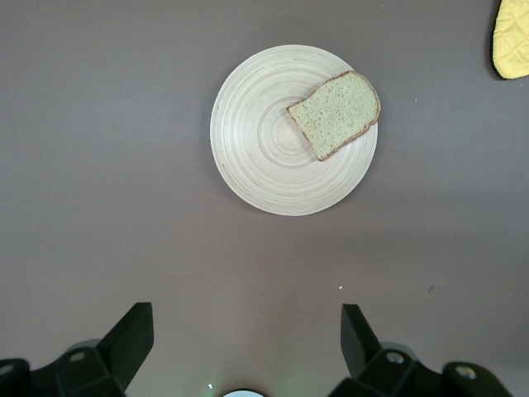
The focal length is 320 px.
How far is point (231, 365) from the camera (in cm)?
69.8
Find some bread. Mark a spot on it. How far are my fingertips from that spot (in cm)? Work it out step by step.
Where the fingertips would meet: at (247, 323), depth ≈ 16.4 cm
Bread: at (339, 112), depth ≈ 56.3 cm
Forward = object depth - fingertip depth = 56.3 - 16.4 = 39.9 cm
Right of the fingertips ≈ 13.7 cm
Down from the fingertips ≈ -22.1 cm
Straight-line distance = √(forward² + right² + down²) = √(39.9² + 13.7² + (-22.1)²) = 47.6 cm
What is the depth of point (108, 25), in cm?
58.8
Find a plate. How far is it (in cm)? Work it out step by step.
Position in the image: (265, 159)
Edge pixels: (256, 54), (325, 207)
Apparent size = √((325 - 256)² + (207 - 54)²) = 168 px
True size ≈ 30.3 cm
Depth = focal length · true size / apparent size = 320 · 30.3 / 168 = 57.7 cm
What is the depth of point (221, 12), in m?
0.58
